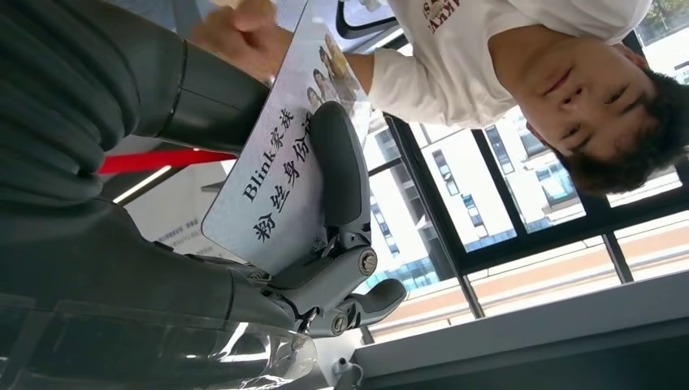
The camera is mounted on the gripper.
If you measured straight from the surface at (406, 352) to the surface at (448, 241) with a ruler, what would you get? (in metres) Leave out the unit.
1.2
camera to the surface at (406, 352) distance pls
(in metres) Leave out the unit.
3.5
Estimate the real-world distance between the surface at (530, 237) and the surface at (470, 350). (in metres) Leave out the unit.
1.2
In this image, is the surface at (192, 187) over 2 m away from the camera? Write 1 for yes and 0 for no.
1
